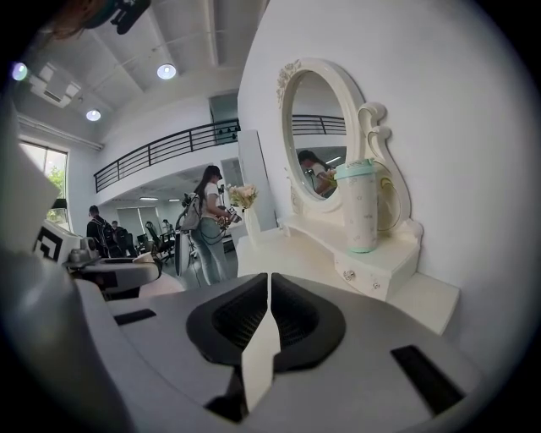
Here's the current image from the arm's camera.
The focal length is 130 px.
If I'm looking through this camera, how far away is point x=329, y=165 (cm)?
I'd say 44.2 cm.

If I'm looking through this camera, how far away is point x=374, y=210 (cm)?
I'd say 20.7 cm.

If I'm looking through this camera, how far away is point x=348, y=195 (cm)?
I'd say 22.4 cm.

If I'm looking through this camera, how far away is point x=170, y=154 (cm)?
I'd say 293.6 cm.

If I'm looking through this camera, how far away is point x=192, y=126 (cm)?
I'd say 301.8 cm.

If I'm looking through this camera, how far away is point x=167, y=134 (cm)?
I'd say 285.5 cm.

